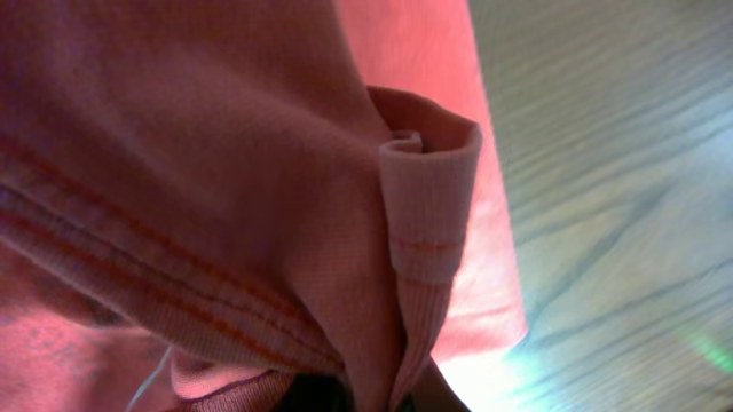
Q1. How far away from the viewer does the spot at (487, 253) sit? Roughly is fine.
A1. 0.16 metres

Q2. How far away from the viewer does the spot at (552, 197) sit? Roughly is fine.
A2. 0.17 metres

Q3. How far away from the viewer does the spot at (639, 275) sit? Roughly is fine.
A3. 0.19 metres

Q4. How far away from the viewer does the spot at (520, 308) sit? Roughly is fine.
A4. 0.18 metres

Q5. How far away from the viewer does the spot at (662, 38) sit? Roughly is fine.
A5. 0.15 metres

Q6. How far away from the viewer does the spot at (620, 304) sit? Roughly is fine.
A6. 0.20 metres

